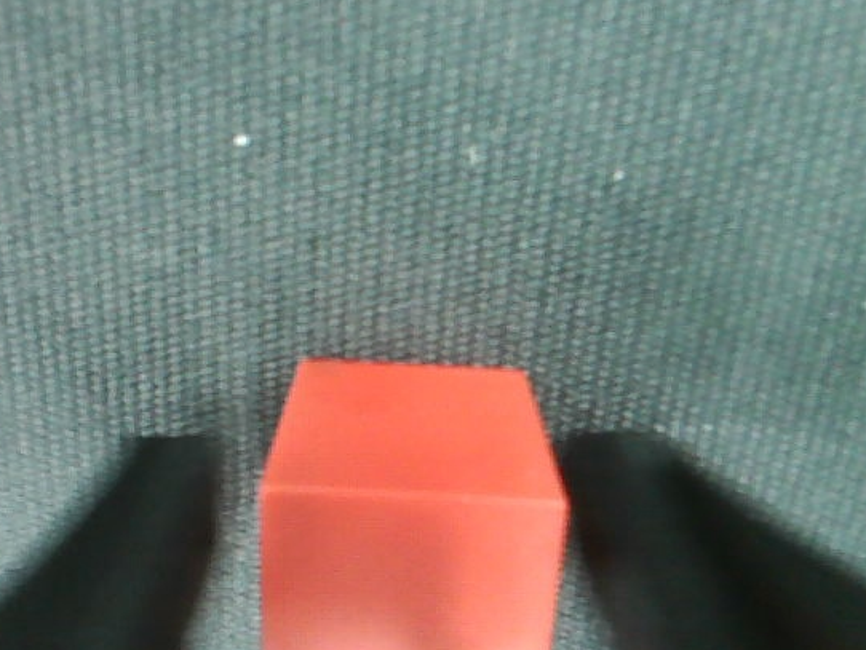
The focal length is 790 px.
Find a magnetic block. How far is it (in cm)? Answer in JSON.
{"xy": [414, 511], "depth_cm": 9.0}
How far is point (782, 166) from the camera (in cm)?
10.6
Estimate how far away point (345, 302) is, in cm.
12.0
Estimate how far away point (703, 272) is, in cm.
11.2
